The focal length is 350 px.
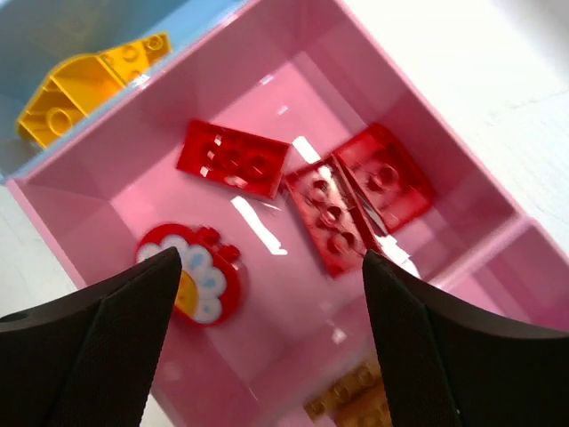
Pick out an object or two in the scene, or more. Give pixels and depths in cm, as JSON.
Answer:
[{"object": "yellow brick", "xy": [84, 84], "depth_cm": 16.6}]

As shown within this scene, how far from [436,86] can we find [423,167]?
71mm

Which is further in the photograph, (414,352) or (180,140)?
(180,140)

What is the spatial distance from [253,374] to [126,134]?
0.502ft

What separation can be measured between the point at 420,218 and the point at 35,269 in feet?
0.806

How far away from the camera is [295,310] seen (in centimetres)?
21.1

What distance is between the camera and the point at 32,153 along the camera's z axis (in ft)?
0.595

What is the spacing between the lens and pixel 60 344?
0.071m

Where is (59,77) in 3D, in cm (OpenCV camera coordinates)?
(-10.6, -6.6, 16.2)

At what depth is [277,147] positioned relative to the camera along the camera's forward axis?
0.188 metres

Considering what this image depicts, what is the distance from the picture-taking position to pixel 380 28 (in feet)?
0.745

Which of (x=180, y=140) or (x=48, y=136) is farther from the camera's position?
(x=180, y=140)

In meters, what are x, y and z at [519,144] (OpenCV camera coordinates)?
(0.149, -0.047, 0.218)

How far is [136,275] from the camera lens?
0.365 ft

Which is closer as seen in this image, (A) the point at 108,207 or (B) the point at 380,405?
(B) the point at 380,405

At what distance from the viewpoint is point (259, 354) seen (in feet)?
0.688

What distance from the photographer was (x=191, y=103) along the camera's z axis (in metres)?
0.191

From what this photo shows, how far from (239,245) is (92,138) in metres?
0.098
